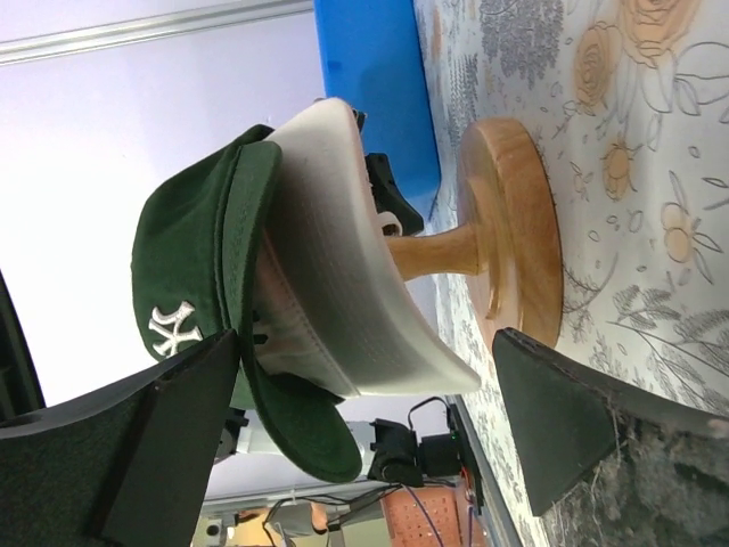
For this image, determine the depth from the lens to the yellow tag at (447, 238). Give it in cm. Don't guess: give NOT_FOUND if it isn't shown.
NOT_FOUND
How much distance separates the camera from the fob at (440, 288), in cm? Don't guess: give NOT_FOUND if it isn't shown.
NOT_FOUND
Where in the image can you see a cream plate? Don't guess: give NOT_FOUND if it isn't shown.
NOT_FOUND
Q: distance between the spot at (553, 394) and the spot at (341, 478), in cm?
~11.4 cm.
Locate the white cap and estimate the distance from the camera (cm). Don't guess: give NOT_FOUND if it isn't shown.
(343, 285), 17.3 cm
